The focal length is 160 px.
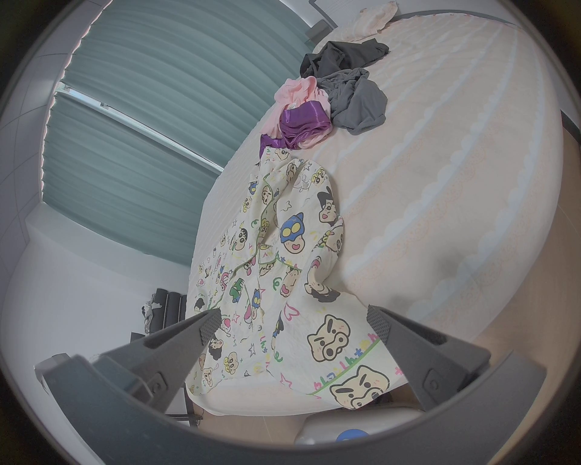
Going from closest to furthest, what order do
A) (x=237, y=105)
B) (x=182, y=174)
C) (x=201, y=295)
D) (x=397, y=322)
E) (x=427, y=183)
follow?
1. (x=397, y=322)
2. (x=427, y=183)
3. (x=201, y=295)
4. (x=237, y=105)
5. (x=182, y=174)

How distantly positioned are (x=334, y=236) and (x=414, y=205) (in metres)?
0.094

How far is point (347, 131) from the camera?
10.08 inches

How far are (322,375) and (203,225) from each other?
3.393ft

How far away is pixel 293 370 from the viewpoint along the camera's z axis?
0.468 ft

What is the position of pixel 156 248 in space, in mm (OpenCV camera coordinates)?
(-1911, 228, 1806)

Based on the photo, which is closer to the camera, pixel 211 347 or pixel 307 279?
pixel 307 279

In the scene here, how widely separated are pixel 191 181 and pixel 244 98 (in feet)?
3.334

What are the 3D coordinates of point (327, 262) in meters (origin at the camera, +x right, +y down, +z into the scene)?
(0.040, 0.031, 0.162)

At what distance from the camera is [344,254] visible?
17.7cm

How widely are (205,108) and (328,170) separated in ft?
5.166

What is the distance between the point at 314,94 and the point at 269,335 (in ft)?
1.526

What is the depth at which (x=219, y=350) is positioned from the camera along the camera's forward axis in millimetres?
277

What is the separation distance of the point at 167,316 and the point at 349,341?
2.204 m

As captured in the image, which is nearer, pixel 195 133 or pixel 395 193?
pixel 395 193

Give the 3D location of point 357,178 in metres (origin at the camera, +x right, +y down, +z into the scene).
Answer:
(0.095, -0.077, 0.204)

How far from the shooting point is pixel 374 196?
176 millimetres

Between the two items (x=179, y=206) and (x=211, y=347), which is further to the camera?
(x=179, y=206)

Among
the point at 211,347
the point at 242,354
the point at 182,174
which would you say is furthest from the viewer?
the point at 182,174

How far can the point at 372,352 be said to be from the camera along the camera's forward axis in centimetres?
10.6

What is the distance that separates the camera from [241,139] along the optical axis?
4.570 feet

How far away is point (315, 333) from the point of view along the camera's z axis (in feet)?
0.491

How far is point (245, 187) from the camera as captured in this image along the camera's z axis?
1.805 feet
